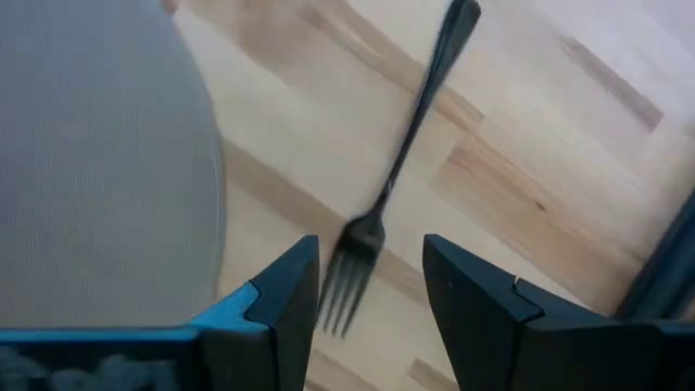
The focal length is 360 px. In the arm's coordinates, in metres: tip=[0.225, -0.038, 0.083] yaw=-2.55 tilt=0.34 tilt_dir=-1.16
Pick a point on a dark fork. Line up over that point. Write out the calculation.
Dark fork: at (361, 240)
Where the gripper would land: (350, 219)
Offset right in the picture ≈ 0.007 m
Offset up in the picture ≈ -0.013 m
Picture right, in the arm's axes = (cos(yaw), sin(yaw)) = (cos(-2.55), sin(-2.55)) = (-0.830, -0.558)
Picture up, in the arm's axes = (-sin(yaw), cos(yaw)) = (0.558, -0.830)
Move = offset right × picture right + offset up × picture up = 0.007 × (-0.830, -0.558) + (-0.013) × (0.558, -0.830) = (-0.013, 0.007) m
Goal = tip + move = (0.225, -0.038) + (-0.013, 0.007) = (0.212, -0.031) m
Length of the move = √((-0.013)² + 0.007²) = 0.015 m
Lined up before moving (within 0.02 m)? 0.015 < 0.02, so yes
